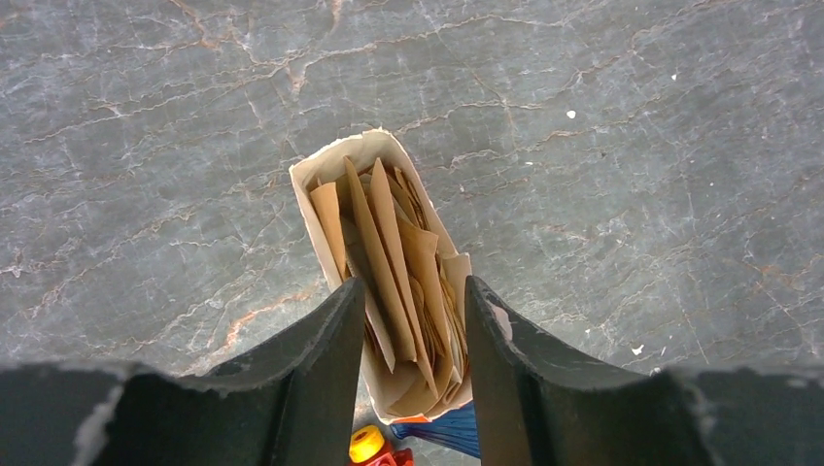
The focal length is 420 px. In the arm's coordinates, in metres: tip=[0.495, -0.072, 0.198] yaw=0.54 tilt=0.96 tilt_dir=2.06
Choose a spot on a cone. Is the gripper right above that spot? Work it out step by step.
Cone: pixel (450, 431)
Where the gripper would land: (405, 280)
Gap right in the image ≈ 0.035 m
Gap up in the image ≈ -0.111 m
Image right, in the arm's axes = (cos(yaw), sin(yaw)) = (cos(0.54), sin(0.54)) = (0.858, 0.514)
Image up, in the arm's axes = (-sin(yaw), cos(yaw)) = (-0.514, 0.858)
Move = gap right · image right + gap up · image up = 0.035 · (0.858, 0.514) + (-0.111) · (-0.514, 0.858) = (0.087, -0.077) m
Target = tip + move = (0.495, -0.072) + (0.087, -0.077) = (0.582, -0.149) m
Distance to move = √(0.087² + (-0.077)²) = 0.116 m
Lined up (within 0.02 m)? 0.116 ≥ 0.02, so no
